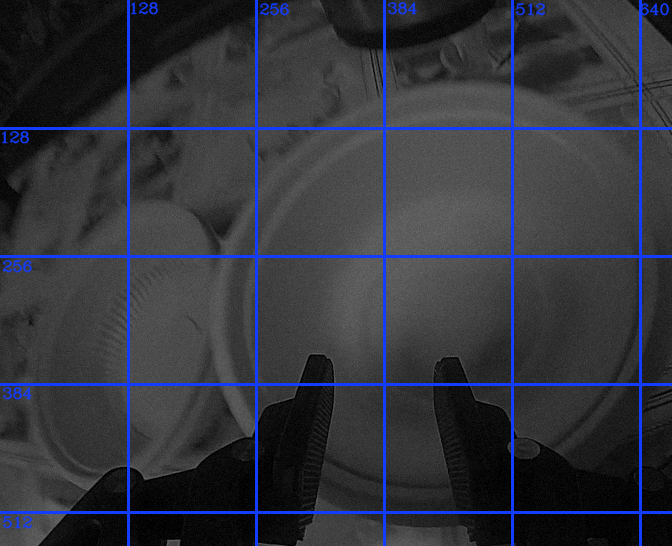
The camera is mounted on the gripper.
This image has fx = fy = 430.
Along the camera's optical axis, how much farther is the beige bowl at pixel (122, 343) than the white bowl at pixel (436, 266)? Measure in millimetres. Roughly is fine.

74 mm.

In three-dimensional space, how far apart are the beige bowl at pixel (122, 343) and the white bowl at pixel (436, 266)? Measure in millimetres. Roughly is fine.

195 mm.

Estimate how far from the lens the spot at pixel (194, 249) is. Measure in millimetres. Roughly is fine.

196 mm.

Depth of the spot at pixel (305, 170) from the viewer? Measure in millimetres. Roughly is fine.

164 mm.

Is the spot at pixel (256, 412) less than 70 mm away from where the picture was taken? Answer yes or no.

No.

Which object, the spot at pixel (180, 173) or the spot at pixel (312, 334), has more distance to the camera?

The spot at pixel (180, 173).

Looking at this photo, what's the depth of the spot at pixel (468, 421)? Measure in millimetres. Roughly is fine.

84 mm.

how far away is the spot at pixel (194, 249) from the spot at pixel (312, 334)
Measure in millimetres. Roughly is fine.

74 mm.

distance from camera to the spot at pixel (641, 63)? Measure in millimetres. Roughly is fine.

177 mm.

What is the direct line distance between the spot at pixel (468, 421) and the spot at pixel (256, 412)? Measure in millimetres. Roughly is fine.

70 mm.

